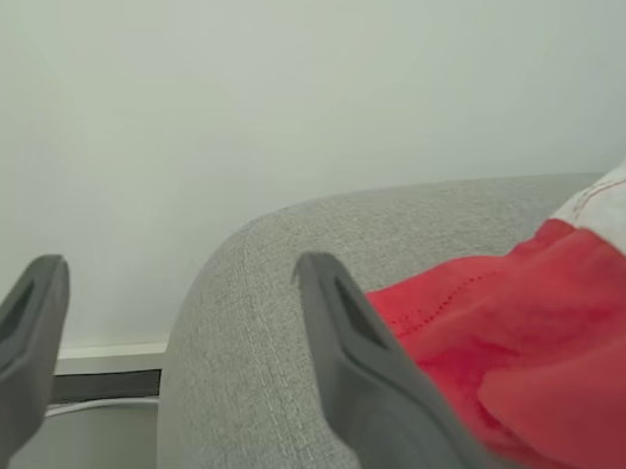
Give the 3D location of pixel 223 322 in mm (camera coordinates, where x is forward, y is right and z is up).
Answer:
(253, -38, -38)

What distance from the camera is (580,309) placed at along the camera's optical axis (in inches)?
5.56

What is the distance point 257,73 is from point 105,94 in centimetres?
10.6

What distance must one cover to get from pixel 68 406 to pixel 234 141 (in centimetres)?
28.9

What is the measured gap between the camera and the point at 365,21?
0.41m

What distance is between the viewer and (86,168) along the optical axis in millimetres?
406

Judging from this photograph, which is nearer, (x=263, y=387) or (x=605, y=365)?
(x=605, y=365)

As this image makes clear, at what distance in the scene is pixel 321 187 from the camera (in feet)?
1.57

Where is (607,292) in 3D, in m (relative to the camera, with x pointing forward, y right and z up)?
(0.138, 0.059, -0.012)

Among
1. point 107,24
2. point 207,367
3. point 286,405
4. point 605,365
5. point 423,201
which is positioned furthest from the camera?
point 107,24

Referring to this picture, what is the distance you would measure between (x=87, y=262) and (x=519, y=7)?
36.3cm

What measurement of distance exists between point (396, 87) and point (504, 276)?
300 mm

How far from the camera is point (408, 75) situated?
1.448 feet

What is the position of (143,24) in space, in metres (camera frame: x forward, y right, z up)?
(0.362, -0.107, 0.136)

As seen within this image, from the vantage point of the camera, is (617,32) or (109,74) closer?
(109,74)

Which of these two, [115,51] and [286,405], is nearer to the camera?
[286,405]

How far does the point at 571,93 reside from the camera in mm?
488

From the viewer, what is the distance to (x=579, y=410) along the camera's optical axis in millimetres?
124

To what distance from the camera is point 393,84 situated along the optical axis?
44.3 centimetres

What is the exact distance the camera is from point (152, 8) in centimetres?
35.8

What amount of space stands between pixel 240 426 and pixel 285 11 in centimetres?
27.9

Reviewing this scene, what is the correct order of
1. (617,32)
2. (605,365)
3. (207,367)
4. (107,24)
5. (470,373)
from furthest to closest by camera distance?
(617,32)
(107,24)
(207,367)
(470,373)
(605,365)

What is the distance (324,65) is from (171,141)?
119 mm
